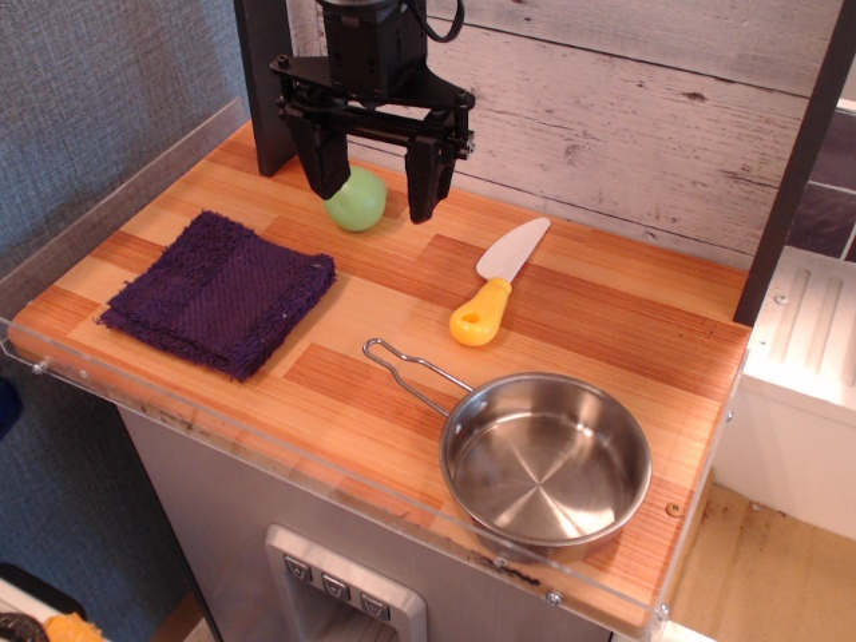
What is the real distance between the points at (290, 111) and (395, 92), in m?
0.056
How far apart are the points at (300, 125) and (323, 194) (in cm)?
4.1
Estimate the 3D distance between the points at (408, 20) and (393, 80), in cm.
2.7
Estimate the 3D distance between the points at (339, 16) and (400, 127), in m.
0.057
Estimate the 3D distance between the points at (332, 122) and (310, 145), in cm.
1.5
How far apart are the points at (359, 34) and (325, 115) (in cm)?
5.6
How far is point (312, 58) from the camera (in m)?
0.392
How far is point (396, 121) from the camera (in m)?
0.382
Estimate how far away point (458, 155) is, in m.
0.374
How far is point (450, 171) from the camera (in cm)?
40.1
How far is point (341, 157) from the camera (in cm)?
42.5
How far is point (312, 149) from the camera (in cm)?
39.8
